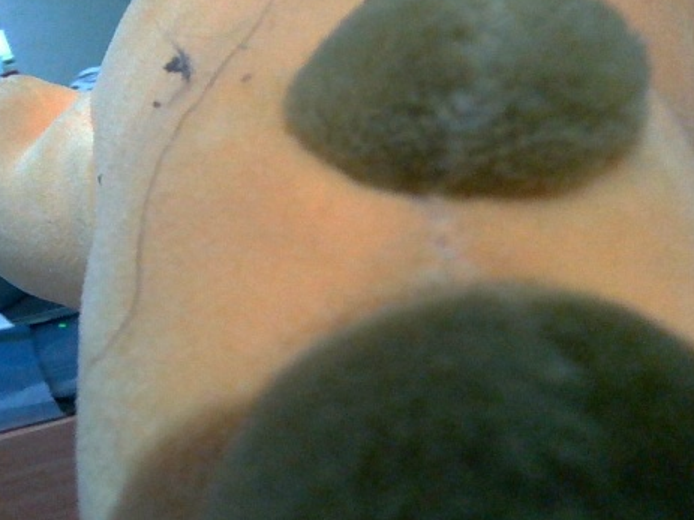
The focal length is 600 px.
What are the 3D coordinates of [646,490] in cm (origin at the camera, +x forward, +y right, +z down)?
(6.5, 3.2, 2.5)

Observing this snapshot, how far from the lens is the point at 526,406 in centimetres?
6.5

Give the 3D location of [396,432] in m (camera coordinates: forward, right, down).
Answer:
(0.067, 0.006, 0.020)

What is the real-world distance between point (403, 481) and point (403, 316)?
0.019 meters

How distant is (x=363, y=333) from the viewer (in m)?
0.072

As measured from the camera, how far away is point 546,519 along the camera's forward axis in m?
0.062

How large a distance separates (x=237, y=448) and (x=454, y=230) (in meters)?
0.038

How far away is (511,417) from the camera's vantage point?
0.214 feet

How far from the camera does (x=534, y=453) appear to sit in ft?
0.210

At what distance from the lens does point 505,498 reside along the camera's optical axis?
0.063 metres

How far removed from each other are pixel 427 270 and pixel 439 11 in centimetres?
3.5

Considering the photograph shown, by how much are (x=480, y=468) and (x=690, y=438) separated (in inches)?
0.91

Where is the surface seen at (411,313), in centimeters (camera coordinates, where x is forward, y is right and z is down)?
(7.2, 0.8, 0.6)

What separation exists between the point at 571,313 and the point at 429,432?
2.1cm

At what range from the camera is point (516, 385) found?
0.066 m

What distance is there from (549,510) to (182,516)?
43 mm

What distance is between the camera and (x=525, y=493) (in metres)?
0.063

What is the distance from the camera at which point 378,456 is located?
67 mm
